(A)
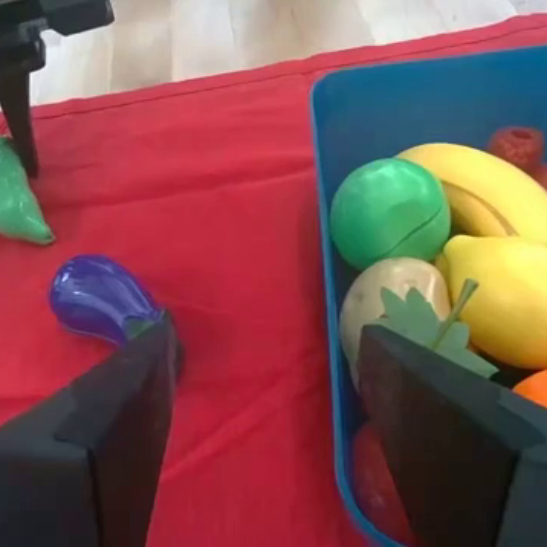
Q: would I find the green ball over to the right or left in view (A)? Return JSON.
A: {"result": "right"}
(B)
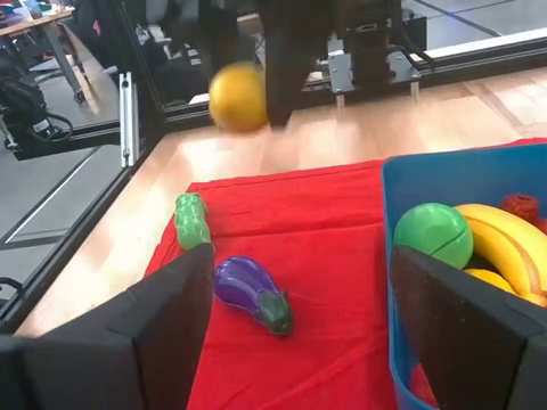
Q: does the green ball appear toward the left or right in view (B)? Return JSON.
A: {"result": "right"}
